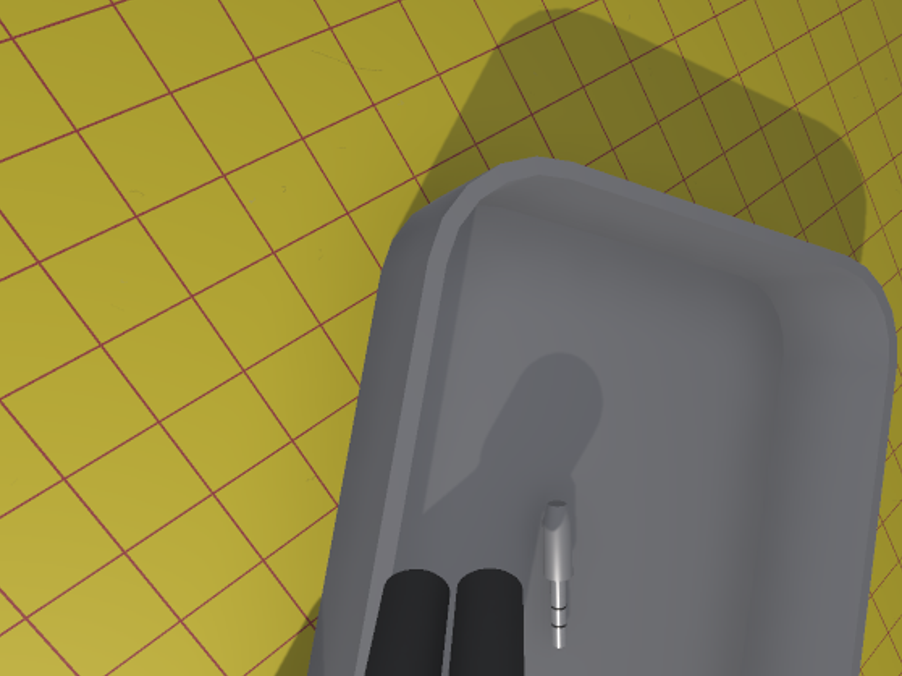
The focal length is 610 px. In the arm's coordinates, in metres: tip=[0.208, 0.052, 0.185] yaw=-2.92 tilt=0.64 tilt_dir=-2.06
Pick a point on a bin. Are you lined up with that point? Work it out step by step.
Bin: at (632, 419)
Spot straight below the gripper: (317, 426)
Offset right in the image ≈ 0.138 m
Offset up in the image ≈ -0.009 m
Image right, in the arm's axes = (cos(yaw), sin(yaw)) = (cos(-2.92), sin(-2.92)) = (-0.976, -0.220)
Image up, in the arm's axes = (-sin(yaw), cos(yaw)) = (0.220, -0.976)
Move = offset right × image right + offset up × image up = 0.138 × (-0.976, -0.220) + (-0.009) × (0.220, -0.976) = (-0.137, -0.022) m
New position = tip + move = (0.208, 0.052) + (-0.137, -0.022) = (0.071, 0.030) m
Length of the move = √((-0.137)² + (-0.022)²) = 0.139 m
Lined up (within 0.02 m)? 0.139 ≥ 0.02, so no
